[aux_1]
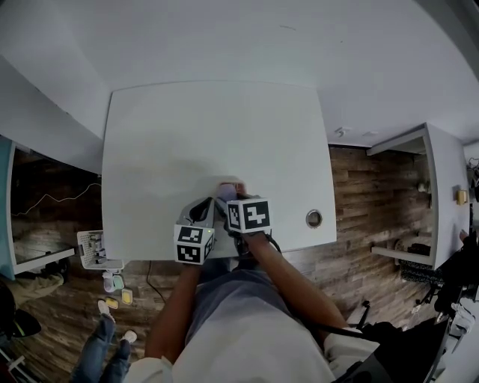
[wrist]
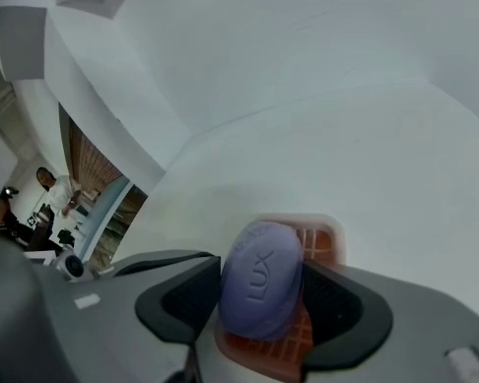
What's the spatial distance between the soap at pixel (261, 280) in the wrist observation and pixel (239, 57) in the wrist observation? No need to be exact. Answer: roughly 44 cm
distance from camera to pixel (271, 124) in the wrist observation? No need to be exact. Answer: Approximately 32 cm.
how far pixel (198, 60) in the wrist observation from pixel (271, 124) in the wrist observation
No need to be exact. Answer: Estimated: 28 cm.
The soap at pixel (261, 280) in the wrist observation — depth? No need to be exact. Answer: About 8 cm.
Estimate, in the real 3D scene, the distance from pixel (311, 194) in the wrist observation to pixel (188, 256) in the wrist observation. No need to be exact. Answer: About 15 cm.
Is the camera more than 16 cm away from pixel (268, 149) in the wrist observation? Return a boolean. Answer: true
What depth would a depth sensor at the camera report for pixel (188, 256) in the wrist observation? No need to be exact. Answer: The depth is 12 cm.
